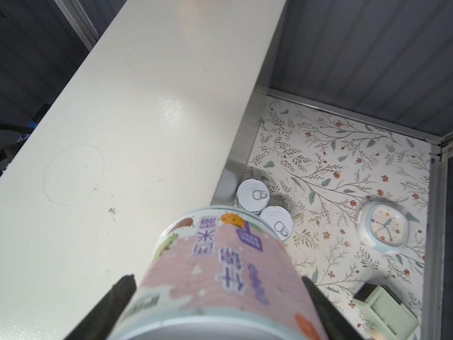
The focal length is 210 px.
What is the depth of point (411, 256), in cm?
46.9
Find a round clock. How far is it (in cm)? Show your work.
Pixel: (384, 228)
Endpoints: (380, 251), (386, 202)
Span in the image = √((386 - 380)² + (251 - 202)²) = 49 px
Actual span ≈ 10.5 cm
Distance = focal length × actual span / span in the image = 210 × 10.5 / 49 = 45.0 cm
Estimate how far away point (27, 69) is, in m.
0.65
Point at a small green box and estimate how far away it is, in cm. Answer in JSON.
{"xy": [386, 310], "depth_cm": 39.2}
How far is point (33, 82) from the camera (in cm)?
67.4
